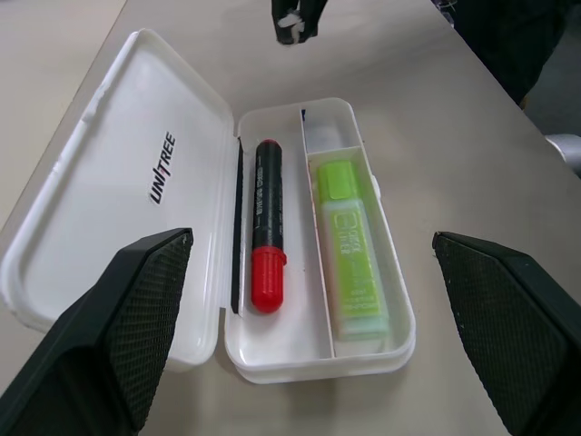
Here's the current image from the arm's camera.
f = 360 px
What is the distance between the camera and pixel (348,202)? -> Approximately 0.203 m.
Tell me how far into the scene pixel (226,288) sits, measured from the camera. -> Approximately 0.188 m.
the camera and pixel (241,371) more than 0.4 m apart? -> No.
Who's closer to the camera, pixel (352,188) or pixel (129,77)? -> Pixel (129,77).
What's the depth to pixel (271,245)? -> Approximately 0.197 m.
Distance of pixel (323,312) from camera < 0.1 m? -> No.
